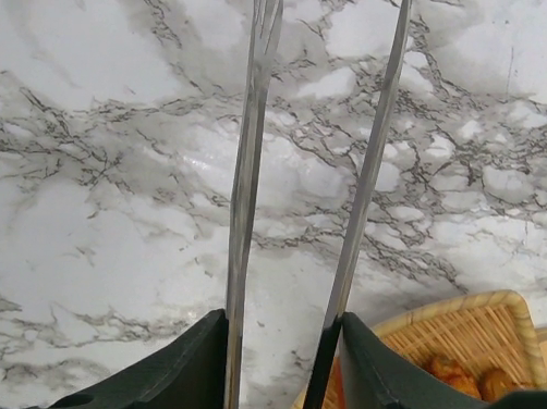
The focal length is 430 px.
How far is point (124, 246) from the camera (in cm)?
30.9
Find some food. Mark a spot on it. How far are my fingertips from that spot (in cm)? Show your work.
Where the fingertips would meet: pixel (282, 320), depth ≈ 14.9 cm
Food: pixel (445, 369), depth ≈ 30.0 cm
Forward = object depth − fingertip depth = 30.0 − 14.9 = 15.1 cm
Right of the fingertips ≈ 10.7 cm
Down from the fingertips ≈ 5.4 cm
Distance = √(forward² + right² + down²) = √(15.1² + 10.7² + 5.4²) = 19.3 cm
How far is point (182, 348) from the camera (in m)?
0.11
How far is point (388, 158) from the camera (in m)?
0.30
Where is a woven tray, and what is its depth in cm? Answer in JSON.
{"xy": [486, 331], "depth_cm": 30.0}
